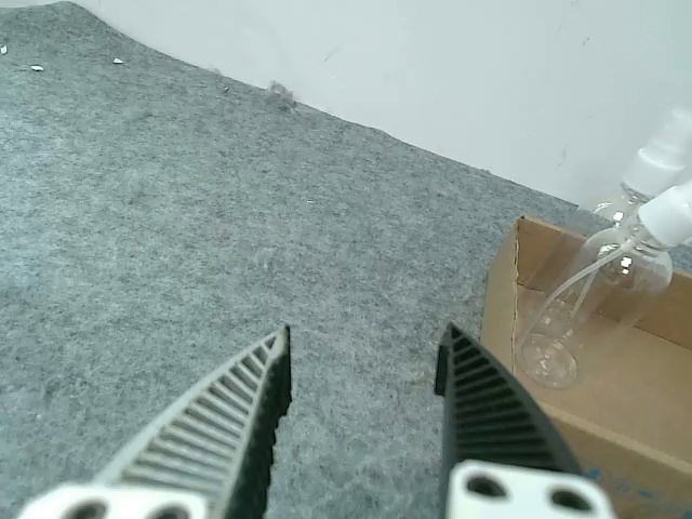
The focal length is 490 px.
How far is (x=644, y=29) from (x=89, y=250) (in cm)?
41.3

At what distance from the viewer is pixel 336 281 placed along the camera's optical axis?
0.998 feet

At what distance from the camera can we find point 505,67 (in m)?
0.41

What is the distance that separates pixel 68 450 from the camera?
0.20 m

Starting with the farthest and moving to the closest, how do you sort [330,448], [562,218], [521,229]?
[562,218], [521,229], [330,448]

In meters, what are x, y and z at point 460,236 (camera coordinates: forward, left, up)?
(0.373, -0.088, 0.019)

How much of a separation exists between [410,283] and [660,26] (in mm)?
270

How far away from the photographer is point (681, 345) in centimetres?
32.7

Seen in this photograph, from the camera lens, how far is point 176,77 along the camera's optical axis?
1.503ft

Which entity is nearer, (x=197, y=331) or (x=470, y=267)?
(x=197, y=331)

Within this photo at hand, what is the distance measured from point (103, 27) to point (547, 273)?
478 millimetres

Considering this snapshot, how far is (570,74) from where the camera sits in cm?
39.5

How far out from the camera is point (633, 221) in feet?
0.76

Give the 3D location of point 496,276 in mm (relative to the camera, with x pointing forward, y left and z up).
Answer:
(311, -96, -9)

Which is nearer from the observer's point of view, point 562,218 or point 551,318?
point 551,318

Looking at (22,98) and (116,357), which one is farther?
(22,98)

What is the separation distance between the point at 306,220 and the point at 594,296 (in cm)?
18.6

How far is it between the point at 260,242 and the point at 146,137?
0.462 ft

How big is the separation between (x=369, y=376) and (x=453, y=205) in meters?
0.20

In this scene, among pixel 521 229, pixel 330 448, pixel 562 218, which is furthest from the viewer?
pixel 562 218

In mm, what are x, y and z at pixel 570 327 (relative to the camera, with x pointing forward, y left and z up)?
(273, -125, -36)

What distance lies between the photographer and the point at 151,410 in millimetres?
217

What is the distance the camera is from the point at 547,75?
1.315 feet
